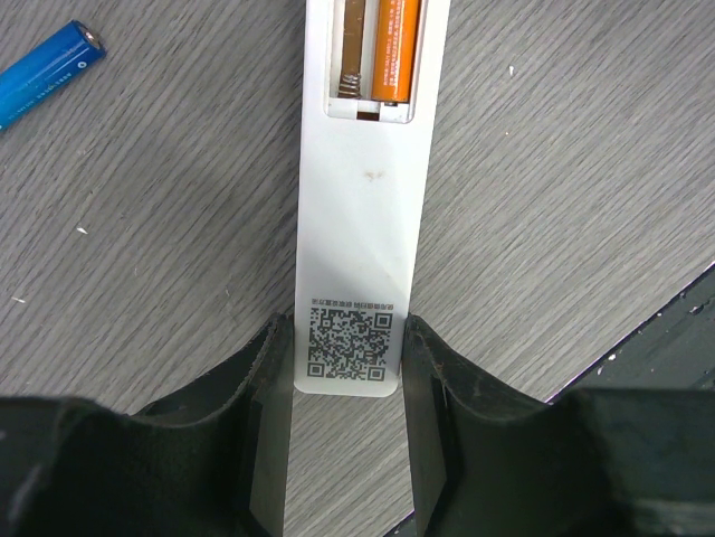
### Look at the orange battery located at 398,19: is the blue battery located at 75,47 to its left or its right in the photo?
left

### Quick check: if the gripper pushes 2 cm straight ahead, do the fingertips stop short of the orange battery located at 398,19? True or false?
true

